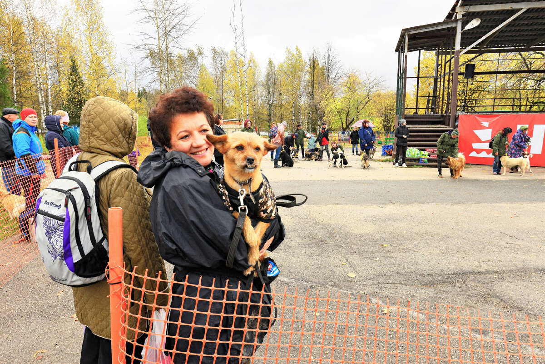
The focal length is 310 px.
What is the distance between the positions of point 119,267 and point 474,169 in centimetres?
1510

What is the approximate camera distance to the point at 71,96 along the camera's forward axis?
26.7m

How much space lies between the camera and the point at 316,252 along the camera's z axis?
16.3 feet

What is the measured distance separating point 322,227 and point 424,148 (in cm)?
1116

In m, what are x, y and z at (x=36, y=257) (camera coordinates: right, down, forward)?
(-3.75, 1.20, 4.91)

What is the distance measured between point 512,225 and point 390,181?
15.8ft

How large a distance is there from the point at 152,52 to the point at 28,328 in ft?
76.4

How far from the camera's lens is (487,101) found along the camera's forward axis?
3450 centimetres

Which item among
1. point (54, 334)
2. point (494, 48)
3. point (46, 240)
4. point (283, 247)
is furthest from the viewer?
point (494, 48)

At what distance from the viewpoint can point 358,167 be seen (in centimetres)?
1473

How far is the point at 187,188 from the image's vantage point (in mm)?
1338

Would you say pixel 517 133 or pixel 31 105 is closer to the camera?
pixel 517 133

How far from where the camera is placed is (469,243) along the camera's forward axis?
206 inches

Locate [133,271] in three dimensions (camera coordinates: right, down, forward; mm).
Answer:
(-693, 444, 1544)

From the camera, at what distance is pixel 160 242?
133 centimetres

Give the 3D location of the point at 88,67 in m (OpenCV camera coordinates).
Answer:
(-16.37, -10.16, 27.55)

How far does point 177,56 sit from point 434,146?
1842 centimetres

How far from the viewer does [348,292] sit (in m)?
3.73

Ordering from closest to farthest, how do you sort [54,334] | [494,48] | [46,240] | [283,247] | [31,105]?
[46,240] < [54,334] < [283,247] < [494,48] < [31,105]

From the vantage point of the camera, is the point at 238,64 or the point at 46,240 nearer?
the point at 46,240

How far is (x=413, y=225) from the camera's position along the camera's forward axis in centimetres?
620

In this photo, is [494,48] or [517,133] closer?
[517,133]

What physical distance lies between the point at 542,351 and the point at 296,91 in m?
45.2
